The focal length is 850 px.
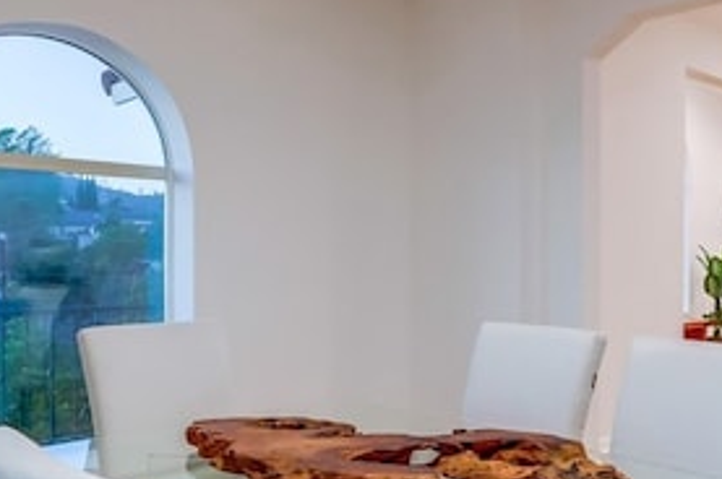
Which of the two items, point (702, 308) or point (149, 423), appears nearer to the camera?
point (149, 423)

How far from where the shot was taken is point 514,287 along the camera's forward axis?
3735 millimetres

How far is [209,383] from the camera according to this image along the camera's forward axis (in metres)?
2.74

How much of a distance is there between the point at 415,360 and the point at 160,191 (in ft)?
4.67

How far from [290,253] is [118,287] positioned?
0.72 m

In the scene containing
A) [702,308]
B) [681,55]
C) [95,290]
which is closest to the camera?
[95,290]

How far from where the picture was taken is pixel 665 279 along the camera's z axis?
4.81 m

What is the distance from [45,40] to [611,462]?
8.62ft

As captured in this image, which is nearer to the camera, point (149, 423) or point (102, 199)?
point (149, 423)

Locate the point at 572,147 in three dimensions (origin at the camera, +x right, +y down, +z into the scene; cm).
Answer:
(93, -40, 366)

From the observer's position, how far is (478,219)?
389 cm

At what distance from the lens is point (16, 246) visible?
3.34 metres

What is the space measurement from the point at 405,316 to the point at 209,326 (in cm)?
154

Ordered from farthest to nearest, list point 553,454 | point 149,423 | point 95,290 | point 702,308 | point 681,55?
1. point 702,308
2. point 681,55
3. point 95,290
4. point 149,423
5. point 553,454

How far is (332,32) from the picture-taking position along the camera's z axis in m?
3.99

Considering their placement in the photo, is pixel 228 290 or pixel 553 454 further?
pixel 228 290

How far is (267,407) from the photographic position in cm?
369

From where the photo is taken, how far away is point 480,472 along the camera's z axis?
1.78 metres

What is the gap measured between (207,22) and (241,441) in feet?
6.76

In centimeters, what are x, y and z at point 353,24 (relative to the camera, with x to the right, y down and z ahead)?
(-2, -98, 407)

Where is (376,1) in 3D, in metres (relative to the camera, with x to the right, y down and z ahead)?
(0.09, -1.11, 4.15)

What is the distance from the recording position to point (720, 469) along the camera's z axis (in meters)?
1.97

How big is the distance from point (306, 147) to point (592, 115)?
1275 millimetres
